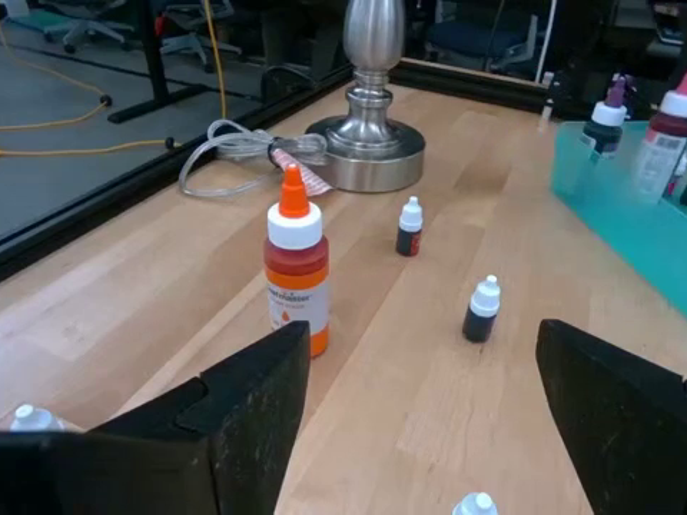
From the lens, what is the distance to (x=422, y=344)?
11.78 inches

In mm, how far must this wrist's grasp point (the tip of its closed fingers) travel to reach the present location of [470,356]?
198

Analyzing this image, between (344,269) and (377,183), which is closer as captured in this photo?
(344,269)

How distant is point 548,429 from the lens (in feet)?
0.81

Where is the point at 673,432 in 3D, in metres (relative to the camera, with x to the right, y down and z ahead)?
(0.046, 0.024, 0.059)

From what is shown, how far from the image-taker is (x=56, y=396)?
263 millimetres

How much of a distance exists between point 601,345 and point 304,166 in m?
0.37

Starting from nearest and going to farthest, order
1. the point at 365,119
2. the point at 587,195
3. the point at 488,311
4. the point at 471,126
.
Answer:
the point at 488,311 < the point at 587,195 < the point at 365,119 < the point at 471,126

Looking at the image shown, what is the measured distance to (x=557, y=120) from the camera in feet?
2.14

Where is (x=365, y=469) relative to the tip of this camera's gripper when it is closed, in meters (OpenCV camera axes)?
(-0.009, 0.086, 0.123)

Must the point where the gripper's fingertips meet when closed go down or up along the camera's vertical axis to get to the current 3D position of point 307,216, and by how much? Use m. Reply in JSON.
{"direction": "up", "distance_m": 0.041}

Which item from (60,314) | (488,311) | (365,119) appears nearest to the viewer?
(488,311)

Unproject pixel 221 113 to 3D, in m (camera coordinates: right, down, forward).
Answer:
(-0.793, -0.942, 3.126)

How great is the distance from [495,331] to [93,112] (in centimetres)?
326.5

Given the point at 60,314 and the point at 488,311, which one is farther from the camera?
the point at 60,314

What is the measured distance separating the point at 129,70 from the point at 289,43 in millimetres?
1259

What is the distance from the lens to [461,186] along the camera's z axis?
0.48m

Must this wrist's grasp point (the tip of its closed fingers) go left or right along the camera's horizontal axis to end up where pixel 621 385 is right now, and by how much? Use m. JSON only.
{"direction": "right", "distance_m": 0.025}

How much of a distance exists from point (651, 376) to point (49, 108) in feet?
11.84

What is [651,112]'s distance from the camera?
2.045ft

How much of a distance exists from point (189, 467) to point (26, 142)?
10.214 feet

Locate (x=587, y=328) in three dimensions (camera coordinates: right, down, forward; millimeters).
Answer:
(173, 50, 313)

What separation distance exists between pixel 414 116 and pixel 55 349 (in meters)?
0.51

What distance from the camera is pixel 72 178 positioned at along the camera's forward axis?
2.31m

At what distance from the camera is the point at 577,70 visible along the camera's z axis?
65.0cm

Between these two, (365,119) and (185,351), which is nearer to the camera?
(185,351)

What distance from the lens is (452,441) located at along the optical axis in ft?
0.80
